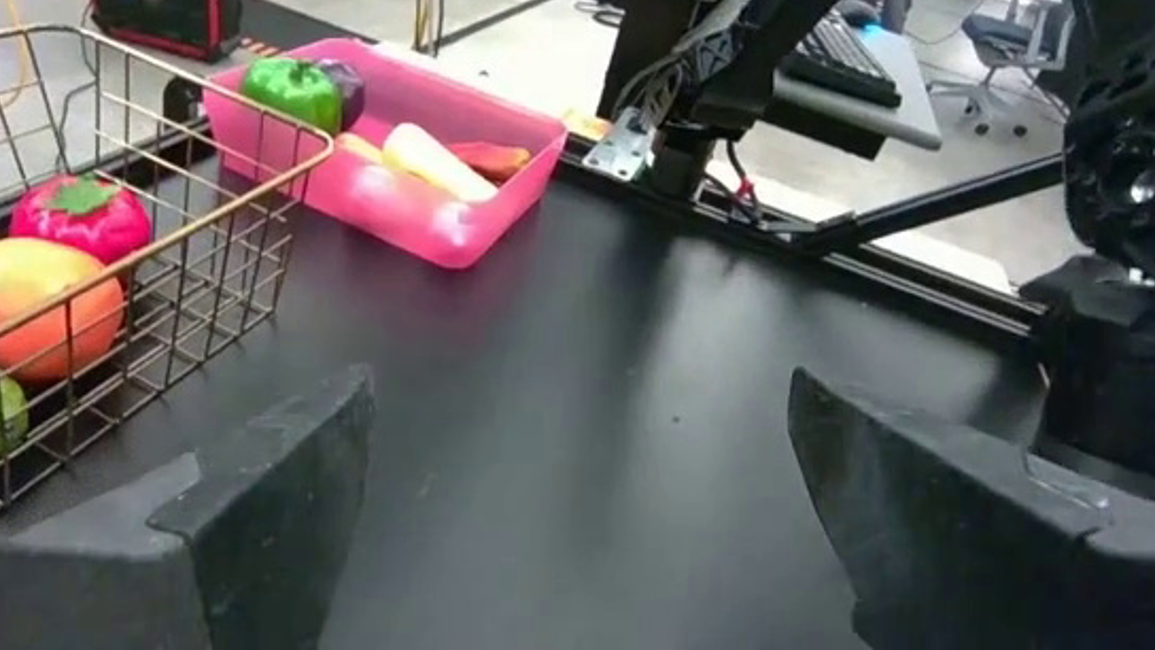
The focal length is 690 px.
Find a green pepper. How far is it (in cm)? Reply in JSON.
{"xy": [285, 86], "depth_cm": 53.5}
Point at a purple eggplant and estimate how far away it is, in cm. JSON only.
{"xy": [340, 73], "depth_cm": 60.7}
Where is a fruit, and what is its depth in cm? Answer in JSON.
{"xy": [15, 270], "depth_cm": 32.7}
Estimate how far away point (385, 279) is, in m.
0.493
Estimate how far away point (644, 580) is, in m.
0.342
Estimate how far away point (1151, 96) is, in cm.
24.6
